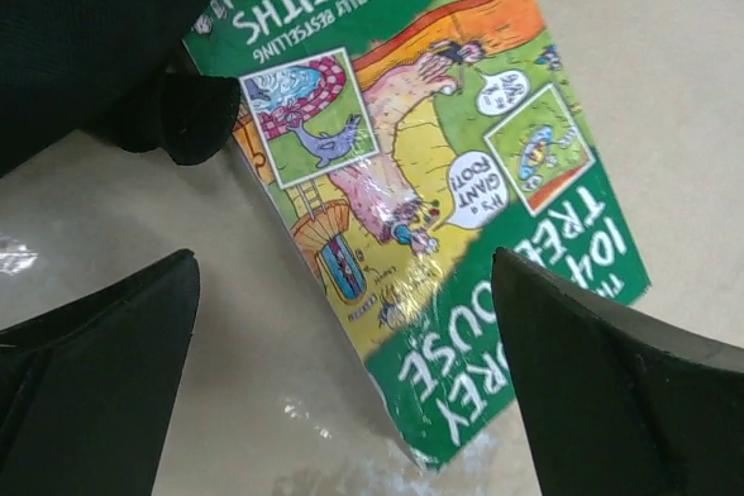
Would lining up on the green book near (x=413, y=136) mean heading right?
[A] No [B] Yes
[B] Yes
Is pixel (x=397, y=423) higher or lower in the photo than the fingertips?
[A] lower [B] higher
[A] lower
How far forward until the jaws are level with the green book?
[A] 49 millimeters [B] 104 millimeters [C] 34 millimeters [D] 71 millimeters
[A] 49 millimeters
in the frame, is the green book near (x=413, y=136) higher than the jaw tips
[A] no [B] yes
[B] yes
